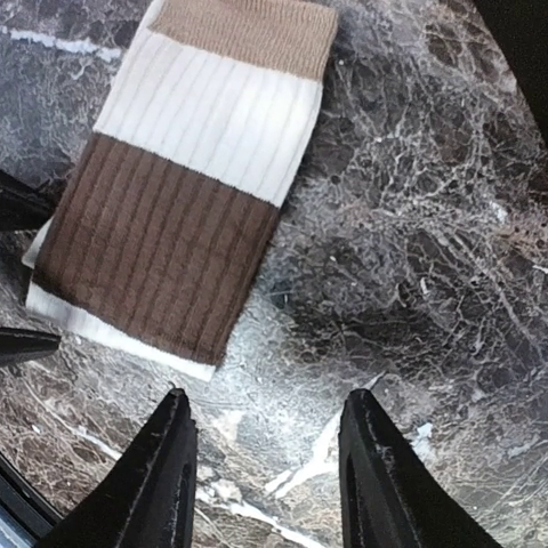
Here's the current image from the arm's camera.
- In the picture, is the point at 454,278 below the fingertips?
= no
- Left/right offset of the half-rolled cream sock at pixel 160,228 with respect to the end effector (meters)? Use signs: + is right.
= -0.040
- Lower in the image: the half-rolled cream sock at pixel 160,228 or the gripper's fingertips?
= the gripper's fingertips
